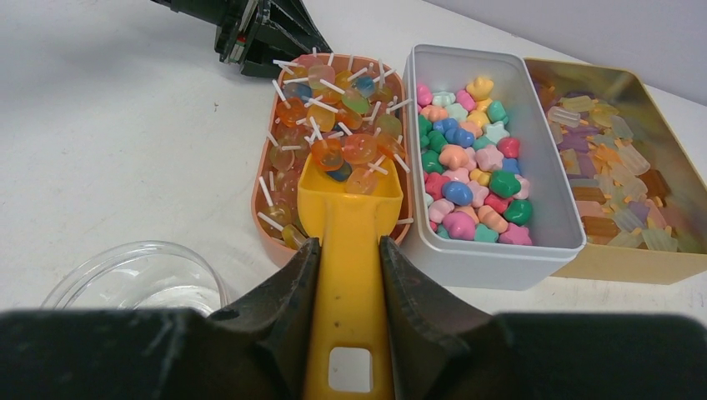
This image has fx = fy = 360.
Of the spot at column 289, row 99 and the spot at column 246, row 307, the one with the larger depth is the spot at column 289, row 99.
From the lens, the spot at column 587, row 227 is about 0.270m away.
The scene depth at the spot at column 475, row 27 is 0.428m.
Between the spot at column 200, row 385 and the spot at column 199, row 209, the one closer to the camera is the spot at column 200, row 385.
The distance between the lens and the spot at column 583, row 204 is 0.279m.
